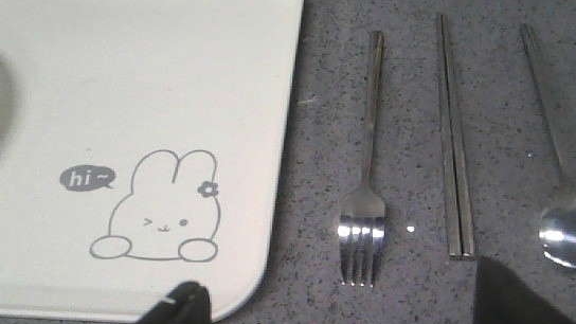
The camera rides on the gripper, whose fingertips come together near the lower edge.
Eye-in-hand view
- how to center the jaws on the tray at (146, 73)? left or right, up or down, how much
- Left: 0.130 m and up: 0.010 m
- In which direction and by how much should the end effector translate sideways to align with the spoon at (575, 229)?
- Right: 0.122 m
- whats the distance gripper tips -> the fork at (361, 231)
- 0.161 m
